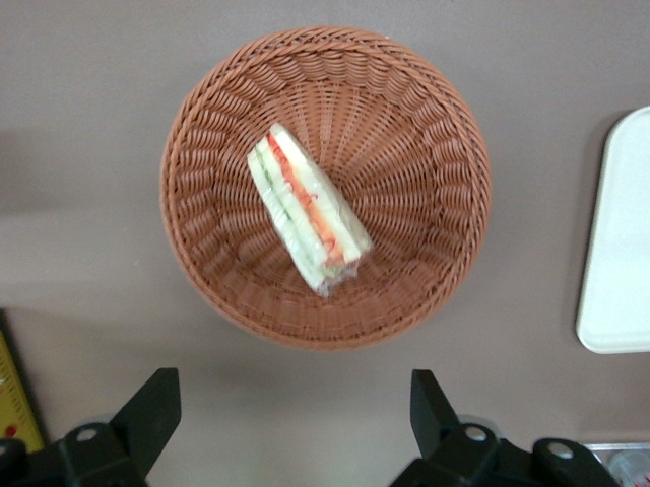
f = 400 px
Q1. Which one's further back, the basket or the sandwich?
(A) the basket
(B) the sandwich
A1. A

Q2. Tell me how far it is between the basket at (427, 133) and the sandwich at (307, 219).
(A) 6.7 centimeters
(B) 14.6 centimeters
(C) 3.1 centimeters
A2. B

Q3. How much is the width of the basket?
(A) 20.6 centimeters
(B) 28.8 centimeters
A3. B

